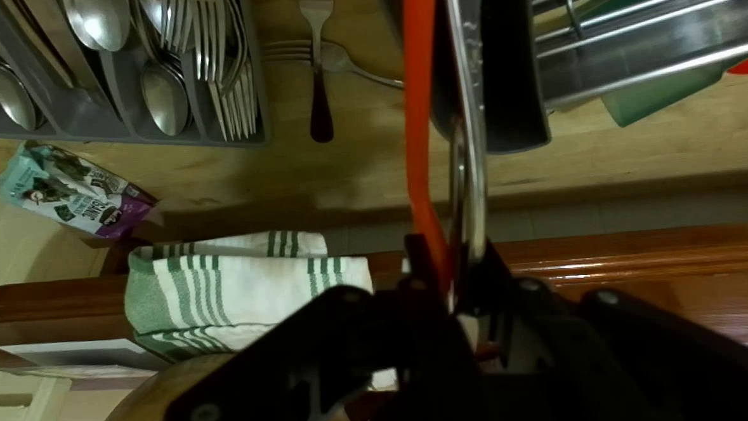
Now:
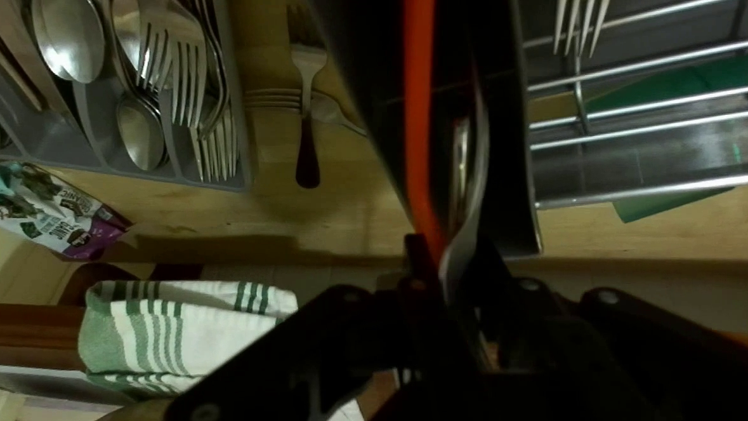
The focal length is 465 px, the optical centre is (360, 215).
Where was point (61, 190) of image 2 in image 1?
[90, 171]
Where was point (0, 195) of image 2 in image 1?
[35, 179]
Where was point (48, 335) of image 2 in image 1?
[95, 303]
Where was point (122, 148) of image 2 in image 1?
[148, 117]
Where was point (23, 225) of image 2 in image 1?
[57, 208]
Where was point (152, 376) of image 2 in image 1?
[196, 329]
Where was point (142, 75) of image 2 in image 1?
[166, 37]
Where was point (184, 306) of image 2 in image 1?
[221, 258]
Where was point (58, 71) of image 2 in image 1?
[88, 42]
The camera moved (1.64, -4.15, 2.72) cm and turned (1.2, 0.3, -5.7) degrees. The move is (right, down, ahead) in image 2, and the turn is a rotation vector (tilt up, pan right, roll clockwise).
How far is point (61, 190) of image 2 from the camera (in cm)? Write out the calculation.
In image 1: (90, 171)
Lens distortion: small
Without the rotation = (90, 171) rotated by (-1.2, -0.3, 5.7) degrees = (93, 154)
Shift in y = 154 - 190 = -36 px
Pixels from centre = 154 - 215 = -61 px
Depth = (focal length · move down - pixels from centre · move ahead) / shift = (465 · (-4.15) - (-61) · 2.72) / (-36) = (-1929.75 - (-165.92)) / (-36) = -1763.83 / (-36) = 49.0 cm
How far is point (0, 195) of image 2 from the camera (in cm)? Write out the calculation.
In image 1: (35, 179)
Lens distortion: small
Without the rotation = (35, 179) rotated by (-1.2, -0.3, 5.7) degrees = (37, 156)
Shift in y = 156 - 195 = -39 px
Pixels from centre = 156 - 215 = -59 px
Depth = (focal length · move down - pixels from centre · move ahead) / shift = (465 · (-4.15) - (-59) · 2.72) / (-39) = (-1929.75 - (-160.48)) / (-39) = -1769.27 / (-39) = 45.4 cm
